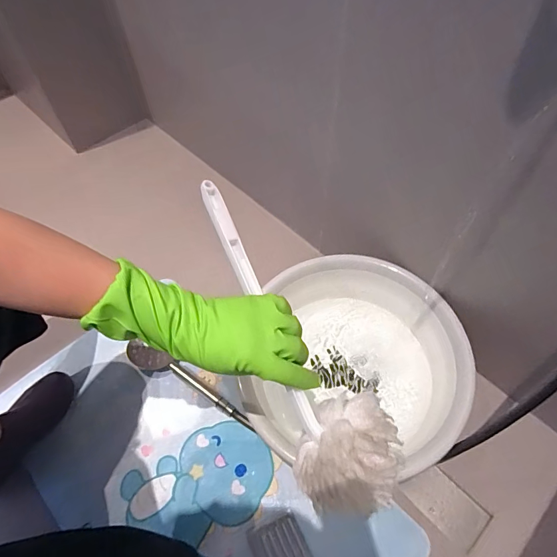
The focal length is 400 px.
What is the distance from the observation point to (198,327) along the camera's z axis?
1.221ft

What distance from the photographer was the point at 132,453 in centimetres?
68.7

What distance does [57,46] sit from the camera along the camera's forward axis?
1.29m

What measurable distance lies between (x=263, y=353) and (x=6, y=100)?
126.2 centimetres

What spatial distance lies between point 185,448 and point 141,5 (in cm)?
114.4

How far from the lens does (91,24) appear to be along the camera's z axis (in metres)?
1.18

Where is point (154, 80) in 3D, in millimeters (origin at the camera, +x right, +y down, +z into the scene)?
(-464, -744, 1486)

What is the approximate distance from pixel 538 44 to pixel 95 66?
1.45m

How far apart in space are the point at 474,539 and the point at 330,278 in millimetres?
485

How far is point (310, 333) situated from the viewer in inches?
32.02

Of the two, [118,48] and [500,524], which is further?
[118,48]

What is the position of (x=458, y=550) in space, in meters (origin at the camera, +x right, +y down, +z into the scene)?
(0.286, 0.432, 0.627)

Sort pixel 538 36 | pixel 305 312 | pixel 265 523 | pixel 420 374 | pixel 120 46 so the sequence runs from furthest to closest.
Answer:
pixel 120 46 > pixel 305 312 > pixel 420 374 > pixel 265 523 > pixel 538 36

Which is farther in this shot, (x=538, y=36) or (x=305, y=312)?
(x=305, y=312)

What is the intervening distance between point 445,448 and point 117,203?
1030mm

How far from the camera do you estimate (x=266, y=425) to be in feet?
1.93

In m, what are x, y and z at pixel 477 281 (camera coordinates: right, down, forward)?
(0.309, 0.005, 0.612)

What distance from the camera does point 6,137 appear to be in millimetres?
1167

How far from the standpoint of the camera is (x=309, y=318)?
0.81m

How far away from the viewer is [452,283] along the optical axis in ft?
2.14

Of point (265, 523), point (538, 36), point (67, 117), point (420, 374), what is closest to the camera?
point (538, 36)

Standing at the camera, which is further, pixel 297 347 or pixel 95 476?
pixel 95 476

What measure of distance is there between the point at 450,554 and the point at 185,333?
58.6cm
